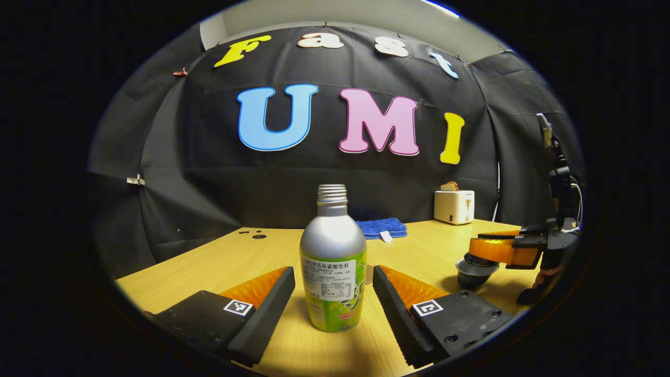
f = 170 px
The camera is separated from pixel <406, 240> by 0.500 metres.
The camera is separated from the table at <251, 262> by 0.346 metres.
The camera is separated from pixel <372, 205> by 0.688 metres.
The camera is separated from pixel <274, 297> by 0.089 metres.
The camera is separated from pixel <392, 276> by 0.117 metres.
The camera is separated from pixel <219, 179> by 0.558 metres.
